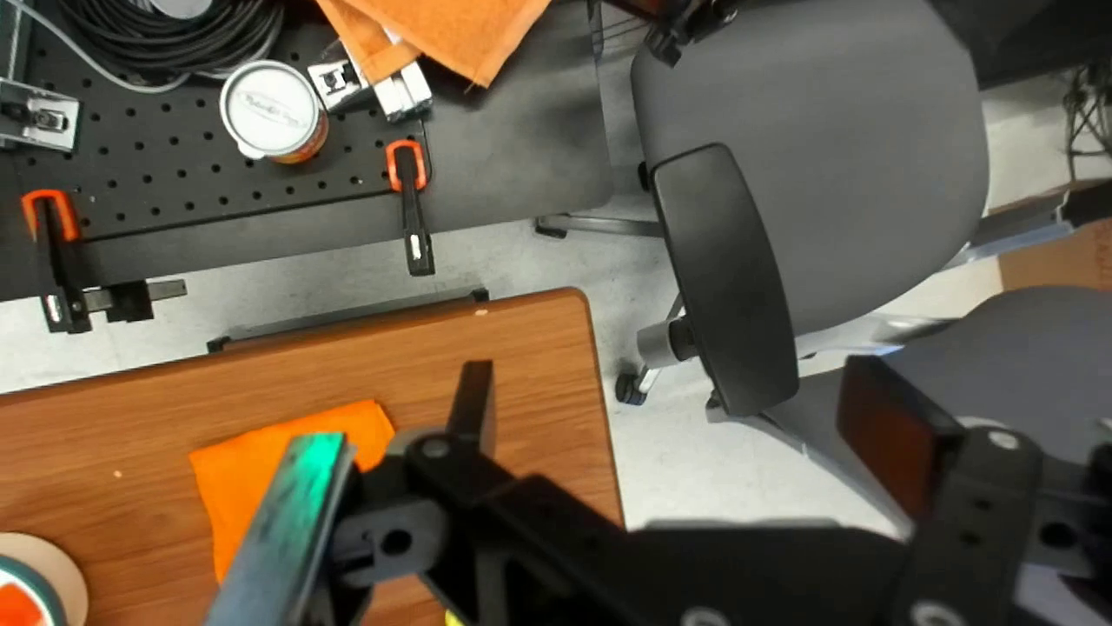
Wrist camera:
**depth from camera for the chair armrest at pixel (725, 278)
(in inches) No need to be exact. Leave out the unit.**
22

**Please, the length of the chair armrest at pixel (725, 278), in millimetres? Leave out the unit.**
239

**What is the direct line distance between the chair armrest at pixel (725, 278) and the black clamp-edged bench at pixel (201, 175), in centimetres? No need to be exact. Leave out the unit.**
44

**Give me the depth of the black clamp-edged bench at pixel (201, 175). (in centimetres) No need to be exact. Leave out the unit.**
50

